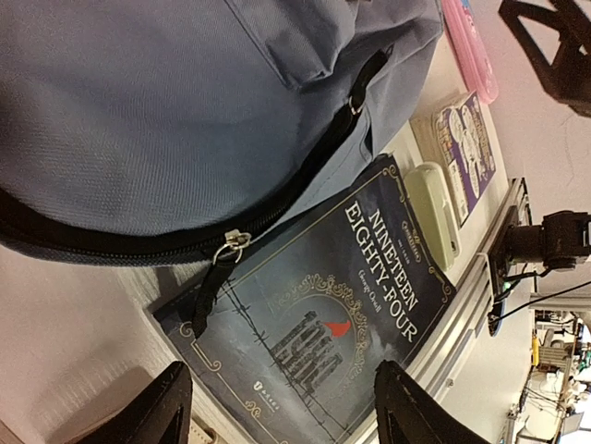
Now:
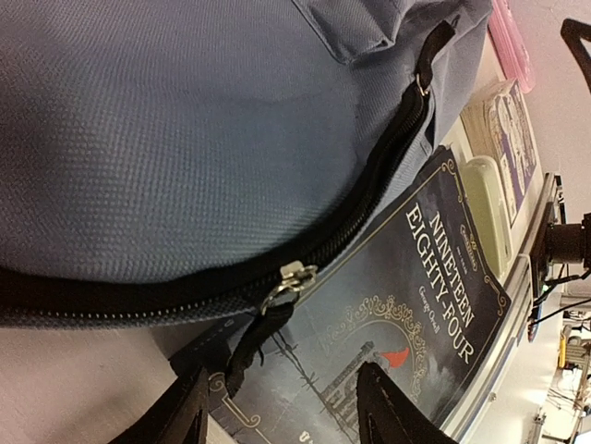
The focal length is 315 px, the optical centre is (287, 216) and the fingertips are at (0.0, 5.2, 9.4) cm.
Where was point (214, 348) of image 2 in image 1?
[186, 303]
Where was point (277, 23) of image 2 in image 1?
[238, 61]
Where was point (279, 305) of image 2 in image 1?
[226, 259]
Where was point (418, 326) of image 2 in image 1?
[359, 303]
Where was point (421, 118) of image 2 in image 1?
[348, 132]
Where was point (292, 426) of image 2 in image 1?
[247, 375]
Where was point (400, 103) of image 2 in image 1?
[332, 121]
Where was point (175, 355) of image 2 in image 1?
[158, 310]
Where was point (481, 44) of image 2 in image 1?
[427, 64]
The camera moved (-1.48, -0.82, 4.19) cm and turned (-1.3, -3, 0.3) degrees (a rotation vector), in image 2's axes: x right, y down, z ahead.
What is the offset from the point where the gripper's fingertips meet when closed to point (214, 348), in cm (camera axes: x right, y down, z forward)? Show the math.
Same point in image 1: (186, 303)
Lens distortion: too large to triangulate
Depth by eye ≈ 10.5 cm
Right of the camera ≈ -2.6 cm
Down from the camera ≈ 4.8 cm
From the fingertips = (right, down, depth) - fingertips = (-2.6, 4.8, 10.5) - (0.0, 5.2, 9.4) = (-2.6, -0.4, 1.1) cm
Would the fingertips close on that exact spot? maybe
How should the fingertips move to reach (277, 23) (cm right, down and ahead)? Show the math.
Same point in image 1: (238, 61)
Lens distortion: too large to triangulate
Depth by eye ≈ 11.3 cm
Right of the camera ≈ -0.4 cm
Down from the camera ≈ -7.9 cm
From the fingertips = (right, down, depth) - fingertips = (-0.4, -7.9, 11.3) - (0.0, 5.2, 9.4) = (-0.4, -13.1, 1.9) cm
Would the fingertips close on that exact spot? no
